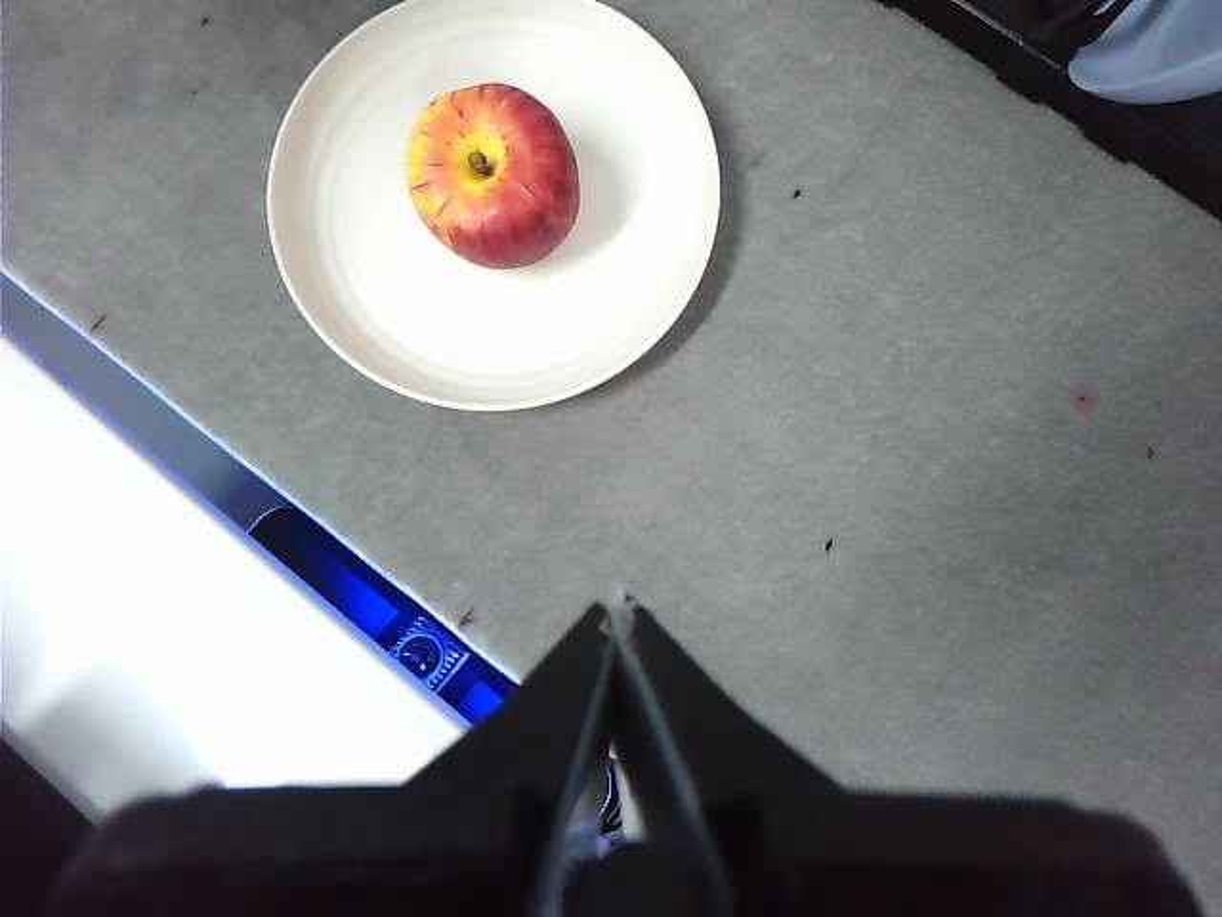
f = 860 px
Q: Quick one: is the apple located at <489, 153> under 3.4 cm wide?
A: no
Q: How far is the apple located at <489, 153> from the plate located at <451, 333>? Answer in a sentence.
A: The straight-line distance between the apple located at <489, 153> and the plate located at <451, 333> is 8.3 cm.
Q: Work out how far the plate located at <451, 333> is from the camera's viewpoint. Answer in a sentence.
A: Seen from the camera, the plate located at <451, 333> lies at a depth of 38.8 cm.
